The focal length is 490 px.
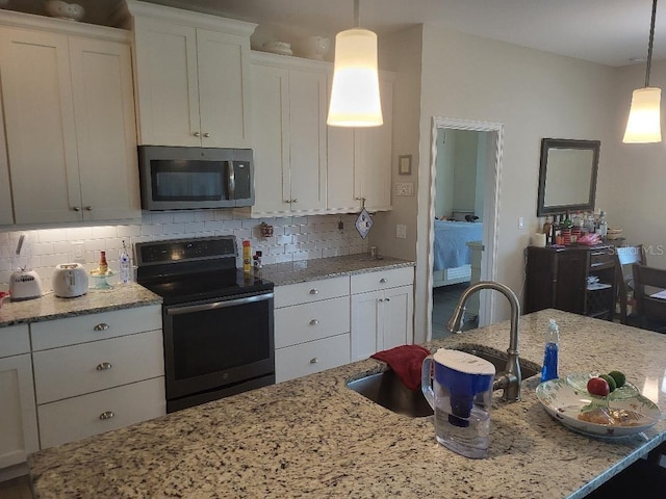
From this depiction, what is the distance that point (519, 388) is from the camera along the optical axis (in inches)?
62.5

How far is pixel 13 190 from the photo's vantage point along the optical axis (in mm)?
2598

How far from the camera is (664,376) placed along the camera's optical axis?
1.76m

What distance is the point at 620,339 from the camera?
7.12ft

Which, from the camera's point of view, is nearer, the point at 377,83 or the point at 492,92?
the point at 377,83

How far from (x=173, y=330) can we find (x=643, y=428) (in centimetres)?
230

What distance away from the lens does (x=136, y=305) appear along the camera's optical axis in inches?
105

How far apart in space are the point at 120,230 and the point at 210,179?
2.22 feet

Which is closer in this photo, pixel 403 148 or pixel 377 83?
pixel 377 83

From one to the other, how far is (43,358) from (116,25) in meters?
2.05

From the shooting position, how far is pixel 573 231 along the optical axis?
4875 millimetres

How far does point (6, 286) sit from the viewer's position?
2832 mm

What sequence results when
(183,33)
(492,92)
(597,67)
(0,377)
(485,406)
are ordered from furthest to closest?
(597,67)
(492,92)
(183,33)
(0,377)
(485,406)

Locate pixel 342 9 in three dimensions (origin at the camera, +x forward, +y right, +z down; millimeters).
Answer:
(3357, 68, -1646)

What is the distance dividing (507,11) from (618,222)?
124 inches

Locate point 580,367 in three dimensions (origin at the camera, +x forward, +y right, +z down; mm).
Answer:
(1837, 928, 443)

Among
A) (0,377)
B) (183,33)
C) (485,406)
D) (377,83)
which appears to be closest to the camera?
(485,406)

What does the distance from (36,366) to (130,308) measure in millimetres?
510

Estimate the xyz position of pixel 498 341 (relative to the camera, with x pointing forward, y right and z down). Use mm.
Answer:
(2127, 722, 400)

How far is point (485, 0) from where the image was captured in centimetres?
319

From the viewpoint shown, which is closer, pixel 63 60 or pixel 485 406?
pixel 485 406

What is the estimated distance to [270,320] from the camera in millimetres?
3197

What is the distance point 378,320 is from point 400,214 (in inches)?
35.4
